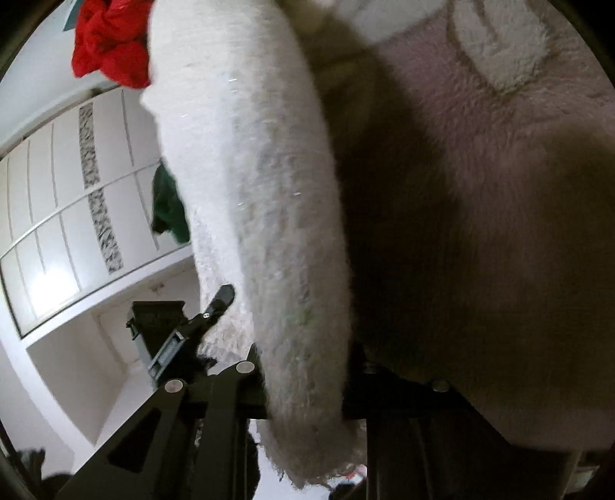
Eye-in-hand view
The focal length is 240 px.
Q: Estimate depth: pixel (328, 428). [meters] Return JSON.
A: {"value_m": 0.067}
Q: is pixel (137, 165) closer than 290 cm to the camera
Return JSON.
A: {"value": true}
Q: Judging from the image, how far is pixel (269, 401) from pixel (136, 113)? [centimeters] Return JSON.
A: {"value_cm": 212.2}
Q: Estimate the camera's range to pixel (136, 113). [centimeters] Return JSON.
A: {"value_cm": 122.5}
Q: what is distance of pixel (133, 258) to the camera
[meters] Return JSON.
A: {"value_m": 1.382}
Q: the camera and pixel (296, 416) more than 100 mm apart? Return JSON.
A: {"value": false}
